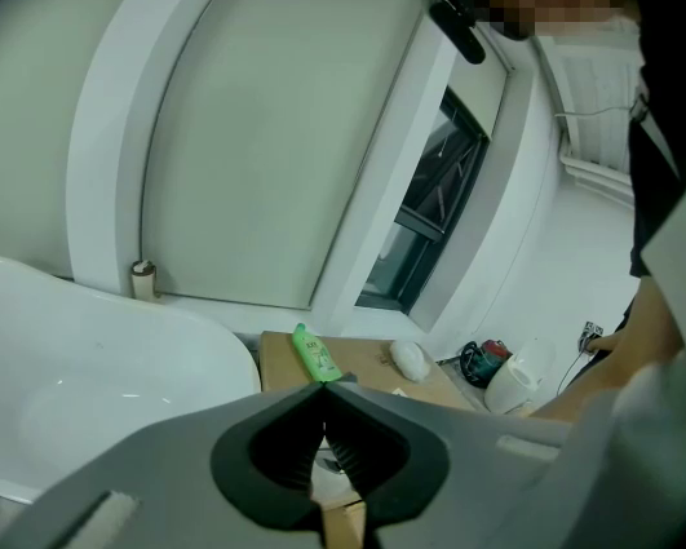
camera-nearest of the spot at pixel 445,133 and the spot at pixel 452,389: The spot at pixel 452,389
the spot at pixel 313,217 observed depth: 79.5 centimeters
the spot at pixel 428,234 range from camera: 128.6 centimeters
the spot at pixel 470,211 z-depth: 118.5 centimeters
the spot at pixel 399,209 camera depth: 109.8 centimeters
